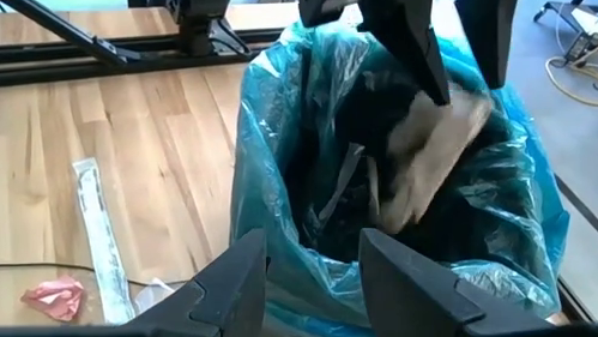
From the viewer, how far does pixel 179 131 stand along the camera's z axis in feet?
1.971

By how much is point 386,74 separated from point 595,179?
2355 mm

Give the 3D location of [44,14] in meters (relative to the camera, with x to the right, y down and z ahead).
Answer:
(-0.352, -0.212, 0.525)

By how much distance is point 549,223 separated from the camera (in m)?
0.271

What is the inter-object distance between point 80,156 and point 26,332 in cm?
57.2

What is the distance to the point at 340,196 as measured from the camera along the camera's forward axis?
36.9 centimetres

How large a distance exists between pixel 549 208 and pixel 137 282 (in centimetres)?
41.8

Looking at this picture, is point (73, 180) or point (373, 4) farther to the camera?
point (73, 180)

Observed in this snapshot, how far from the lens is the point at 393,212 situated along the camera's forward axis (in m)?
0.335

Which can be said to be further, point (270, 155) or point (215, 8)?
point (215, 8)

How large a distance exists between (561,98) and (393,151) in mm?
2778

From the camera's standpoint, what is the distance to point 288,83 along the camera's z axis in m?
0.276

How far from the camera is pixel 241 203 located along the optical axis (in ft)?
0.675

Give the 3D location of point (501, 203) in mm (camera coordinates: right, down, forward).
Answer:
(138, 24, 271)

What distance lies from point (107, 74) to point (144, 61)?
0.211 feet

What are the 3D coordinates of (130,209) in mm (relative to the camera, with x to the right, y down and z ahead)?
(-224, 54, 502)

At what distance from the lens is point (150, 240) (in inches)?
19.00

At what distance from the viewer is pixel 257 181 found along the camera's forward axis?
0.199 metres

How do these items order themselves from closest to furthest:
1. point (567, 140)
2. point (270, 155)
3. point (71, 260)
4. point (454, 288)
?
point (454, 288), point (270, 155), point (71, 260), point (567, 140)

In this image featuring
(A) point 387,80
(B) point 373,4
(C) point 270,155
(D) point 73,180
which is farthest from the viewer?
(D) point 73,180

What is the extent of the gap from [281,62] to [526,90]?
272.8cm

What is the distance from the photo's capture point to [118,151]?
0.550 m

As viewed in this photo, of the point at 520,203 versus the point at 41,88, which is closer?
the point at 520,203
